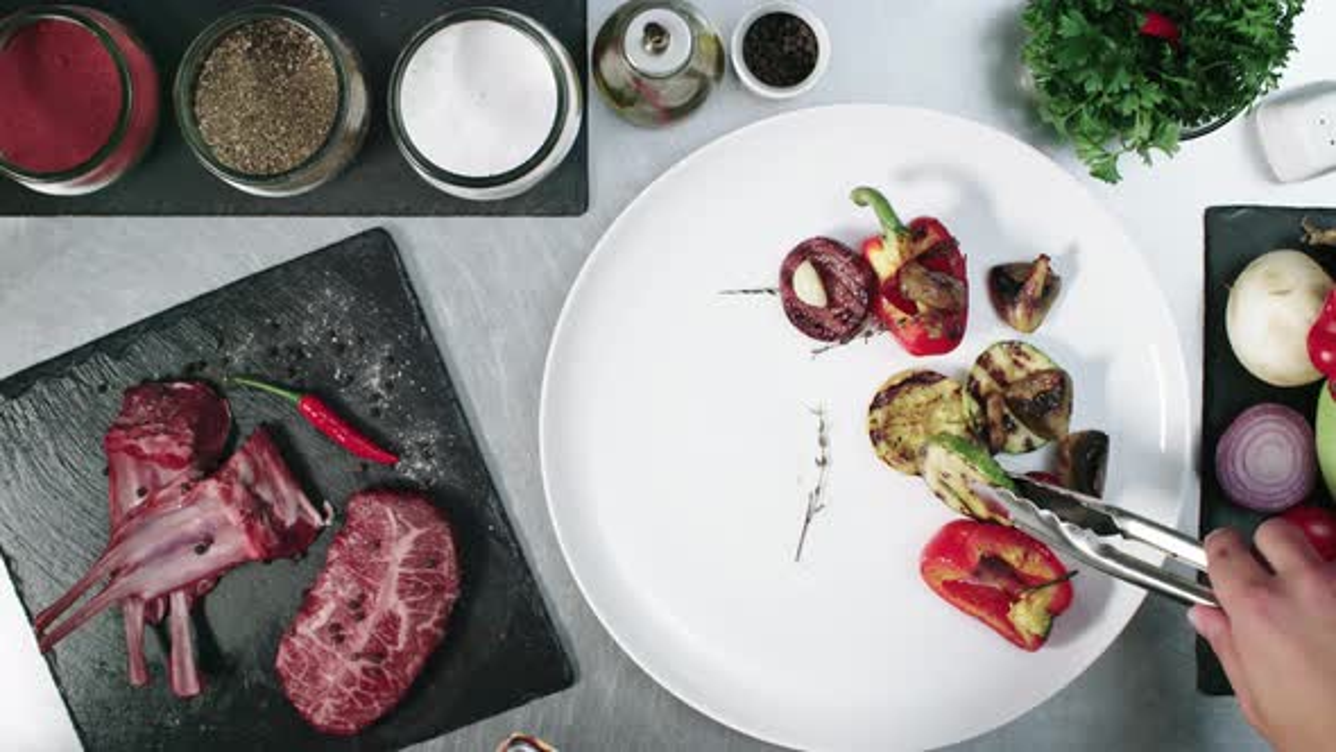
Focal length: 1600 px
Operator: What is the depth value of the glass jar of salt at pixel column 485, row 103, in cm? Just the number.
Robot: 80.2
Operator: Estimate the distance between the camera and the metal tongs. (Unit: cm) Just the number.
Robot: 76.2
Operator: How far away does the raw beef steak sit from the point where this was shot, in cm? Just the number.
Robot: 82.9
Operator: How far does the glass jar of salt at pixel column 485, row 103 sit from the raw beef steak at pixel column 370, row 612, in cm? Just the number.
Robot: 26.9
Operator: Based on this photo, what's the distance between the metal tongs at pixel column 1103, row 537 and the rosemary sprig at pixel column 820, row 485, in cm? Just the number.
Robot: 14.6
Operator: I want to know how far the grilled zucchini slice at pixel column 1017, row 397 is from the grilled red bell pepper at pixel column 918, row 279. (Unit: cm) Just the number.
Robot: 7.8
